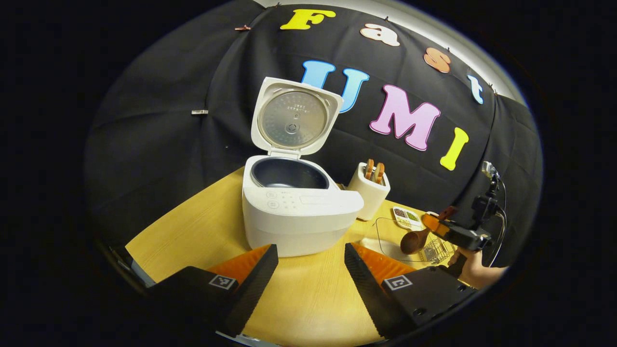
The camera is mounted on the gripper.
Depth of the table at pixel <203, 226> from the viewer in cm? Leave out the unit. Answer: 30.8
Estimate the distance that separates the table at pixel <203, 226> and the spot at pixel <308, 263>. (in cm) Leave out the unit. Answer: 28.4
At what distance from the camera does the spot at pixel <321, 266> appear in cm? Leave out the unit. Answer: 30.9
